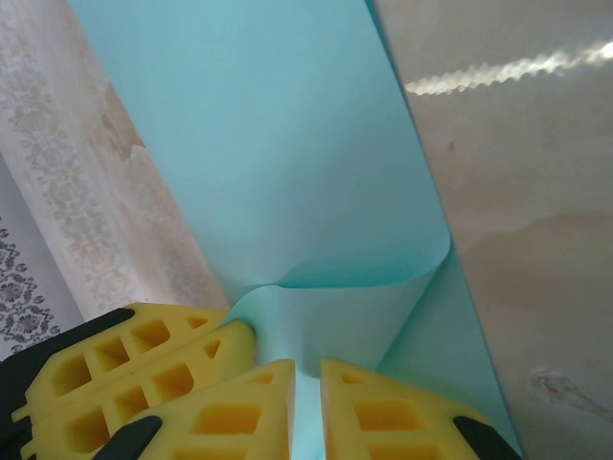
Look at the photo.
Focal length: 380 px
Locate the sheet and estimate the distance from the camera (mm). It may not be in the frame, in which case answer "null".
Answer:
(258, 145), 90 millimetres
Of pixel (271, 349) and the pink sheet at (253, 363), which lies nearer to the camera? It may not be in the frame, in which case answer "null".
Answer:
null
